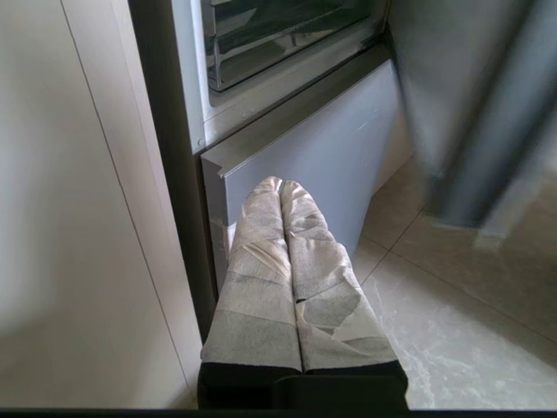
Prompt: Camera distance of point column 118, row 186, in millimeters?
Response: 465 millimeters

Prompt: please estimate depth for point column 531, row 298
Measure in millimeters.
Response: 1358 millimeters

Prompt: In this picture, how far from the camera is point column 407, row 187, in millimeters?
Response: 1721 millimeters

Prompt: how far is it point column 274, row 77 to point column 14, row 141
Measure in millimeters.
Response: 390 millimeters

Prompt: So how far is point column 531, row 298 from point column 407, row 187, in millimeters?
Response: 613 millimeters

Prompt: Which is nearer to us in this shot, point column 274, row 77 or point column 36, row 363?
Response: Point column 36, row 363

Prompt: So how far away from us is point column 14, row 141 in this picture, in millimeters?
Response: 336 millimeters

Prompt: So how far away from us is point column 391, row 187 in this picture, in millimeters?
Response: 1711 millimeters

